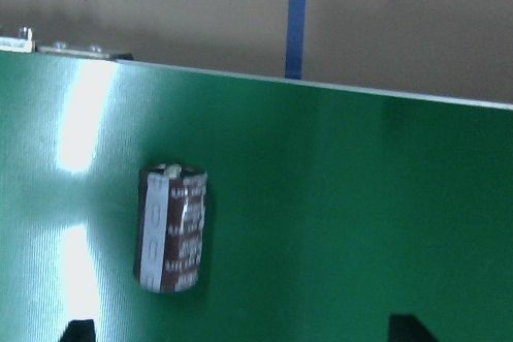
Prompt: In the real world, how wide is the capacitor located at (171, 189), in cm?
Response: ~2.9 centimetres

